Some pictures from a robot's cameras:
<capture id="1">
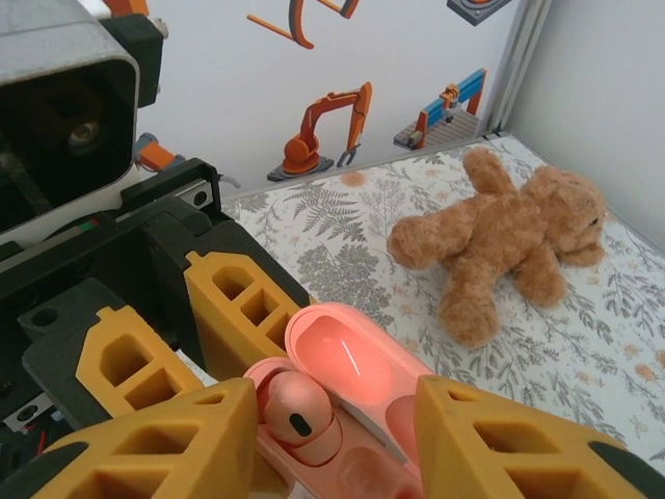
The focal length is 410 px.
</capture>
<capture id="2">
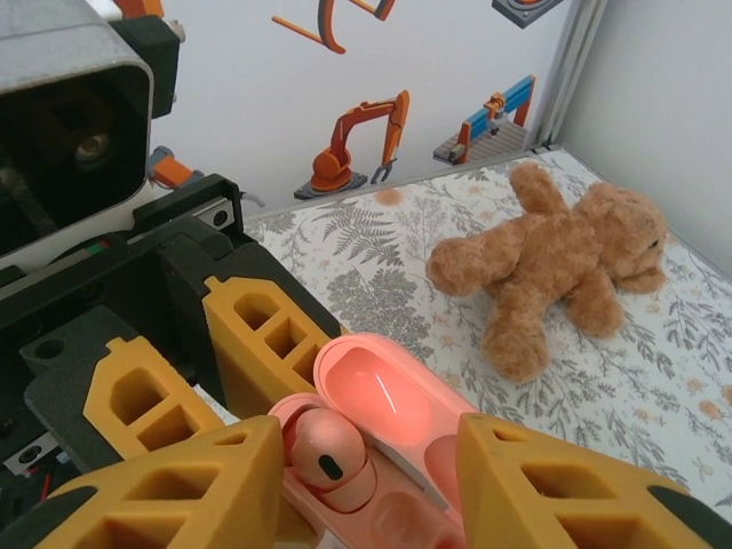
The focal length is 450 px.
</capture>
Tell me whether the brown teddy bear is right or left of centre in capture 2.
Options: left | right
right
